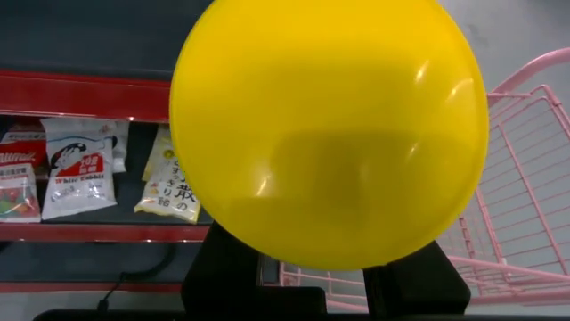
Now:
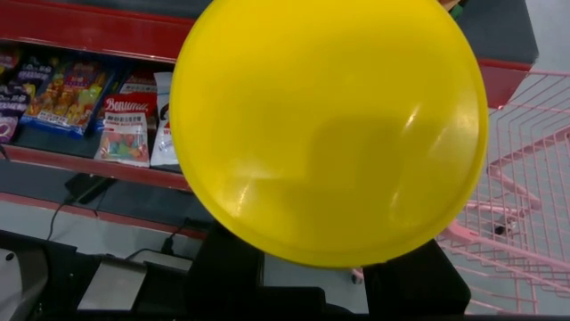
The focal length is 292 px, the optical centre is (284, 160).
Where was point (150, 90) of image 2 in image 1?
[40, 137]
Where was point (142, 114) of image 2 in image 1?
[28, 165]
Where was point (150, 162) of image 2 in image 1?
[41, 216]
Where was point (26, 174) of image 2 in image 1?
out of view
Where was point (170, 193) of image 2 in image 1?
[82, 247]
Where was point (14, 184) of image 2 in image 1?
out of view
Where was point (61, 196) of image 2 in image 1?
out of view
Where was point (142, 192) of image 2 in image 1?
[46, 250]
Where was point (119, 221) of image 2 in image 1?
[17, 290]
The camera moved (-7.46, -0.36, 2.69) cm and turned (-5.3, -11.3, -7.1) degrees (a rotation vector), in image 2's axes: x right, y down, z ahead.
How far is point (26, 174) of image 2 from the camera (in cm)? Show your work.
Match in image 1: out of view, so can't triangulate
Depth by eye ≈ 107.1 cm
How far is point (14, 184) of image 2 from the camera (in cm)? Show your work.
Match in image 1: out of view, so can't triangulate
Depth by eye ≈ 106.2 cm
